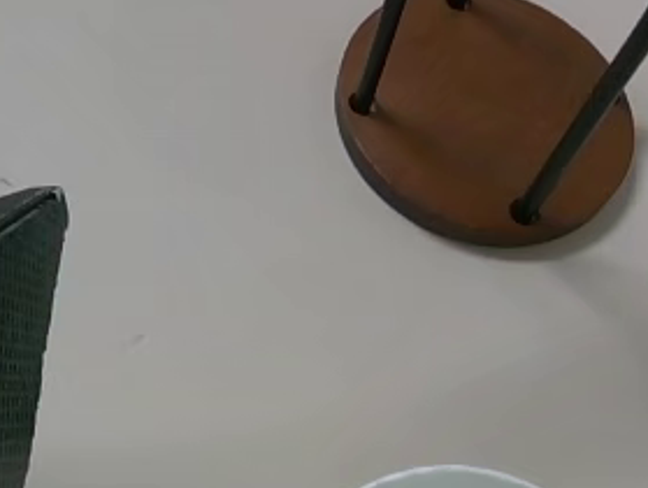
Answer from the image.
Q: Determine whether the spot at pixel (x=349, y=458) is positioned at a distance of less than 520 millimeters from the camera.
A: yep
Q: Find the real distance, not the image one, between the spot at pixel (x=449, y=184) and the spot at pixel (x=326, y=328).
A: 62 millimeters
Q: What distance is the spot at pixel (x=370, y=247) from the camera at?
A: 290 millimeters
Q: Estimate the distance that separates the spot at pixel (x=407, y=400) and the spot at pixel (x=498, y=56).
A: 129 millimeters
Q: distance from camera to the spot at pixel (x=498, y=56)?
A: 323 millimeters
Q: Straight-line distance, the spot at pixel (x=458, y=224) to the spot at pixel (x=370, y=247)?
A: 29 millimeters
Q: How far back from the lens is the spot at pixel (x=407, y=400)?
A: 270 millimeters
